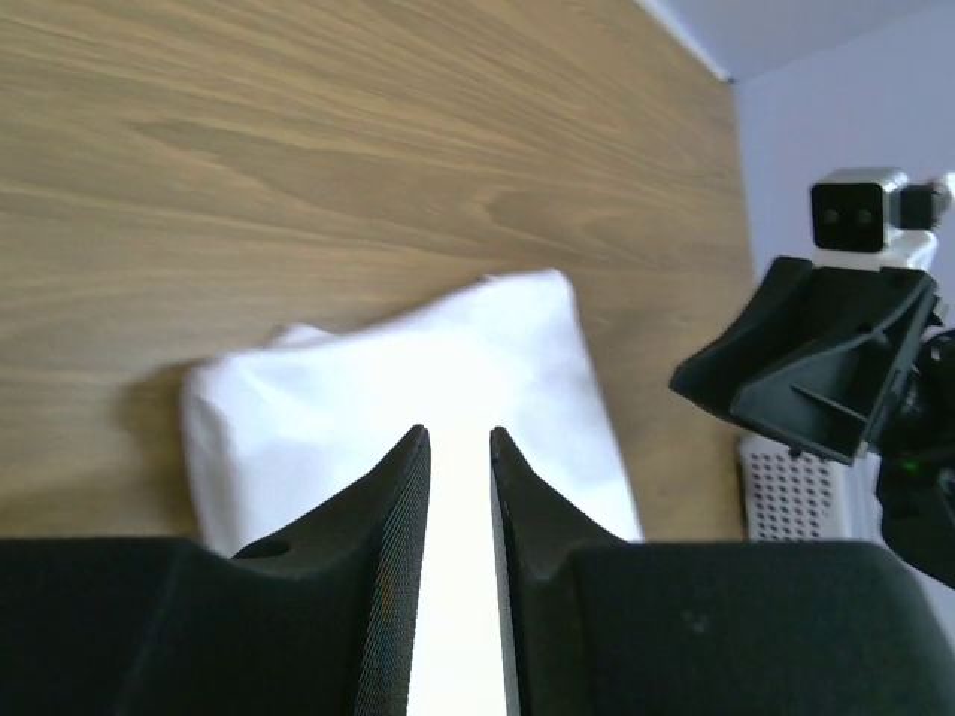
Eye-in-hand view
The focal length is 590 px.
Query: Are my finger tips less than 20 centimetres off from the white cloth located at (290, 418)? Write 1 for yes and 0 for no.
Result: 1
